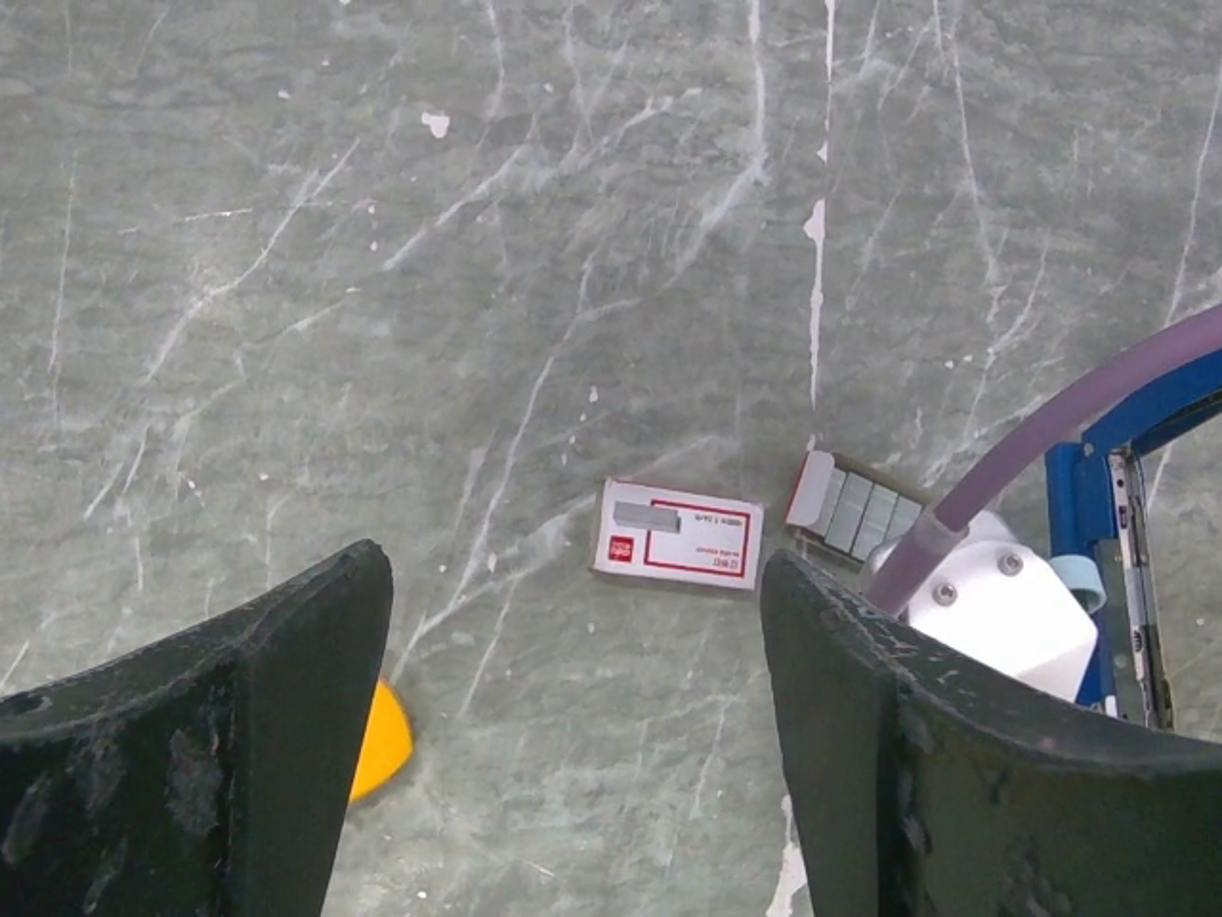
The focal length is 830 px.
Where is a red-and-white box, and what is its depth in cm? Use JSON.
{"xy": [678, 535], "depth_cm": 33.9}
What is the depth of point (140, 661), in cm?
9.0
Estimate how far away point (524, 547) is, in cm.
34.2
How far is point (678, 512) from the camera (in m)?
0.341
